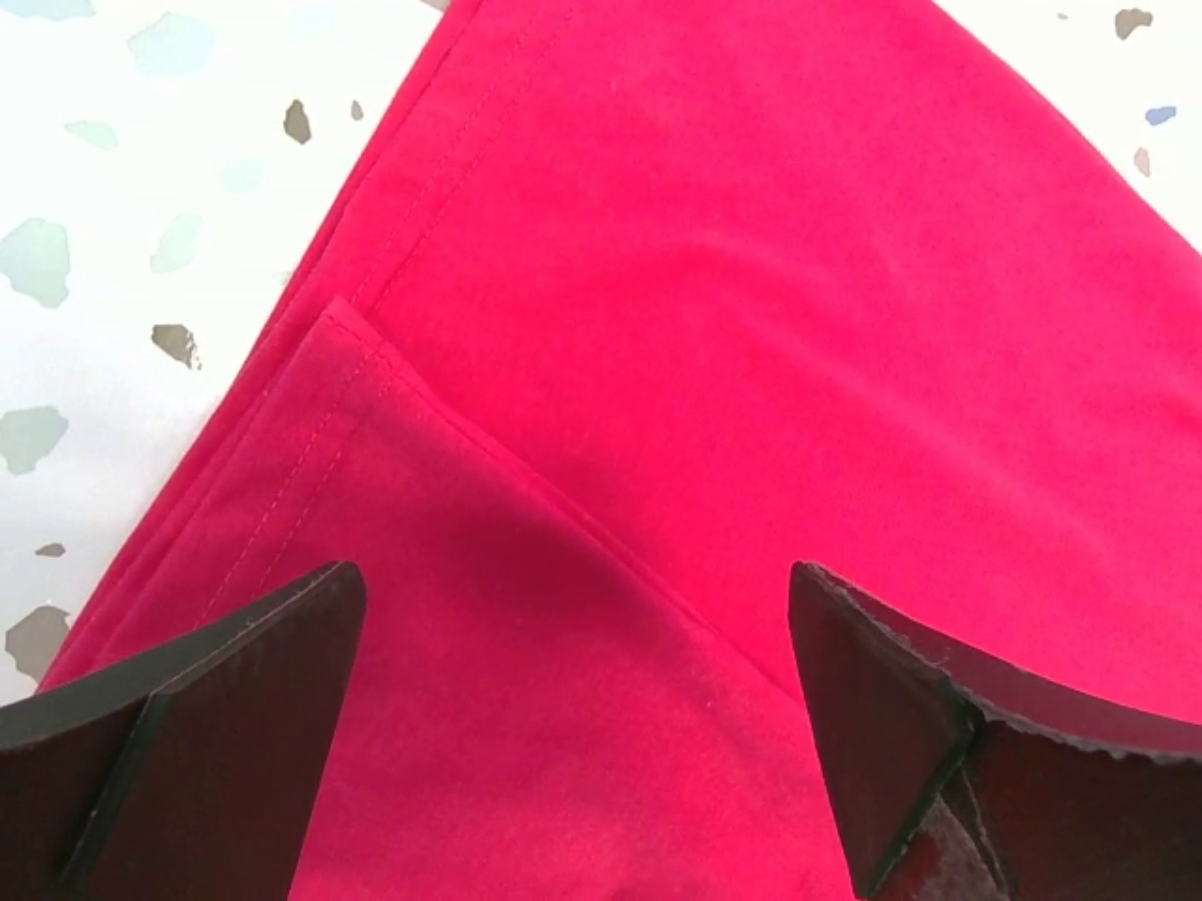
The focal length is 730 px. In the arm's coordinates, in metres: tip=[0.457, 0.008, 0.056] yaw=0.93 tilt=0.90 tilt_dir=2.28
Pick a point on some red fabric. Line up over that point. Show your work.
Red fabric: at (678, 301)
Spot straight below the gripper: (533, 555)
Offset right in the image ≈ 0.039 m
Offset up in the image ≈ 0.069 m
Image right, in the arm's axes = (cos(yaw), sin(yaw)) = (cos(0.93), sin(0.93)) = (0.598, 0.802)
Image up, in the arm's axes = (-sin(yaw), cos(yaw)) = (-0.802, 0.598)
Move = offset right * image right + offset up * image up = 0.039 * (0.598, 0.802) + 0.069 * (-0.802, 0.598) = (-0.032, 0.073) m
Target = tip + move = (0.457, 0.008) + (-0.032, 0.073) = (0.425, 0.081) m
Distance to move = sqrt((-0.032)^2 + 0.073^2) = 0.080 m
Lined up before moving (within 0.02 m)? 0.080 >= 0.02, so no
